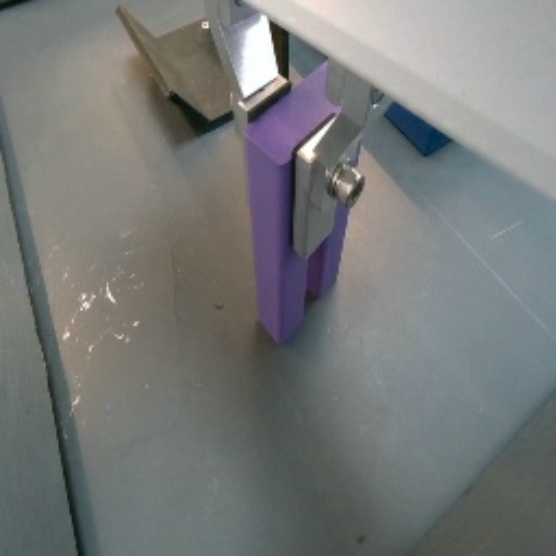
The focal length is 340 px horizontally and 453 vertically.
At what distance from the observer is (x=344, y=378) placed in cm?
18.5

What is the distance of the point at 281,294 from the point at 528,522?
12.1 cm

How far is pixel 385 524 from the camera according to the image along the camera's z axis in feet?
0.507

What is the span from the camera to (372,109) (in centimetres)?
10.4

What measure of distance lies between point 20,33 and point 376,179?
1.257ft

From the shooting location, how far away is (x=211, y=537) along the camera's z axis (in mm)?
154

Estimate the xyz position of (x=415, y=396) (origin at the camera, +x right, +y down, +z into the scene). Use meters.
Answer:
(0.077, 0.047, 0.180)

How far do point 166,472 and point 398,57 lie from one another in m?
0.164

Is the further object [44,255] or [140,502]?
[44,255]

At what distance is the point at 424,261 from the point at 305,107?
0.423 ft

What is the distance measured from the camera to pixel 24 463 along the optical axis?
150 millimetres

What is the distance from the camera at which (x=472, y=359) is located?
18.8 cm

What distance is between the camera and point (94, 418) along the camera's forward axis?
17.8 centimetres

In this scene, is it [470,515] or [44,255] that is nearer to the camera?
[470,515]

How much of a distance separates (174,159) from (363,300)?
0.164 meters

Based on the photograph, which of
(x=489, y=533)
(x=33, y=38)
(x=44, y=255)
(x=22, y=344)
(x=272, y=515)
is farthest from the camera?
(x=33, y=38)

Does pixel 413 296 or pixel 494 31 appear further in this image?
pixel 413 296

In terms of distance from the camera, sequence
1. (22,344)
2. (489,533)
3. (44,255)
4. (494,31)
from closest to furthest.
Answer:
(494,31)
(489,533)
(22,344)
(44,255)

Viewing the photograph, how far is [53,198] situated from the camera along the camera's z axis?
248 millimetres

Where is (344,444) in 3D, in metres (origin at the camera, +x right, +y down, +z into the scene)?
(0.037, 0.063, 0.170)

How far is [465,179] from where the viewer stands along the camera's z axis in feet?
0.814

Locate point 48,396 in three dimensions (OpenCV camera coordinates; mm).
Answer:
(-115, 46, 173)

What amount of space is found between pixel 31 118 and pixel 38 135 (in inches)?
0.87
